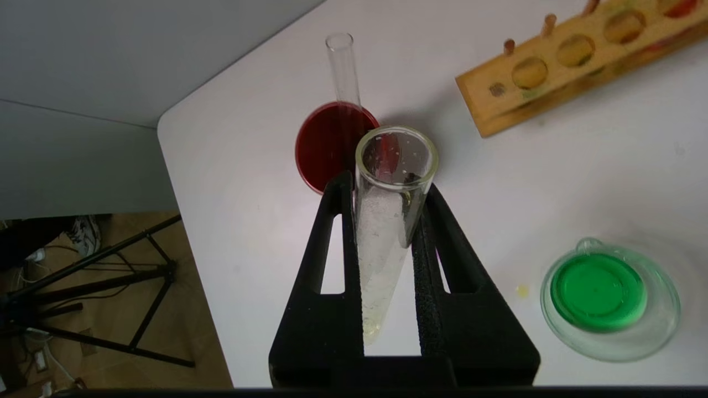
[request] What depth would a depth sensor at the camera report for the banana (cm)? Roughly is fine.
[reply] banana not visible
[request] Looking at this photo, what's the depth of the red cup (cm)? Roughly is fine.
[reply] 35
[request] From the camera, how far is the yellow drop (cm)? Roughly is fine.
[reply] 33
